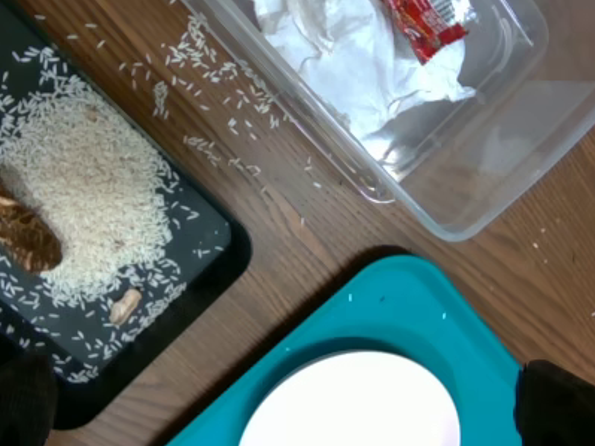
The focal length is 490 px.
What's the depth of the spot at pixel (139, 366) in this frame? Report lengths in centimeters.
34.5 cm
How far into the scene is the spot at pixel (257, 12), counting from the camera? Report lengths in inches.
11.9 in
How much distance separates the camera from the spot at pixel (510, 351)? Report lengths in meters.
0.427 m
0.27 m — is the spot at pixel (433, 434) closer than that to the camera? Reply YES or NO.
NO
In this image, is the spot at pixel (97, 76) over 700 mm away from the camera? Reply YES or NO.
NO
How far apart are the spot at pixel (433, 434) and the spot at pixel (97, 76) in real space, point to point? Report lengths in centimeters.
38.0 cm
